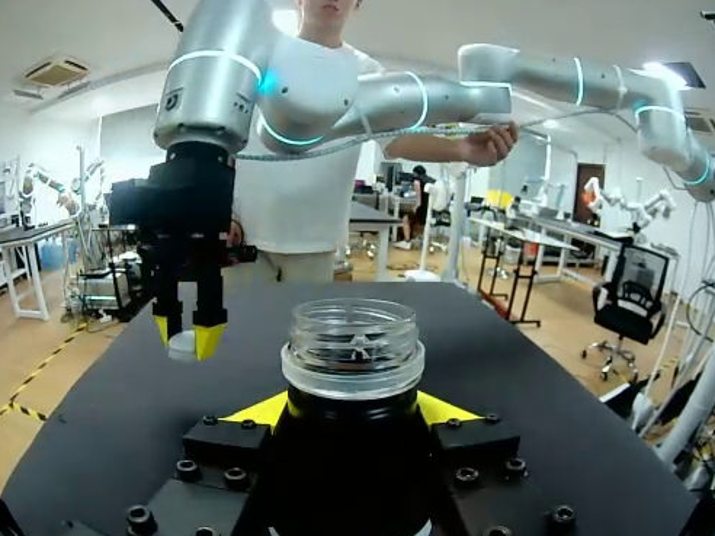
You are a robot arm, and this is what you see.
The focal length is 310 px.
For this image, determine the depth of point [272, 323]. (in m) Approx. 0.48 metres
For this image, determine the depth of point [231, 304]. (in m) Approx. 0.54 metres
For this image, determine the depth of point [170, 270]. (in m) Approx. 0.22 metres
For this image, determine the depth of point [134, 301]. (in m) Approx. 1.98 metres
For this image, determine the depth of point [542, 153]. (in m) Approx. 4.59 metres
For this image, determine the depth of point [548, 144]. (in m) Approx. 4.54 metres
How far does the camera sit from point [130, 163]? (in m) Approx. 3.67 metres
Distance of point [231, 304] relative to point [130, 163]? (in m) Approx. 4.89 metres
